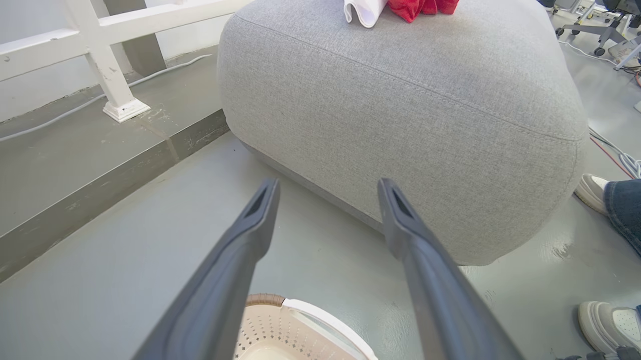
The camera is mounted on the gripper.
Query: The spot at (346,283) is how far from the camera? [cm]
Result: 42.5 cm
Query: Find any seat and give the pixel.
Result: (401,99)
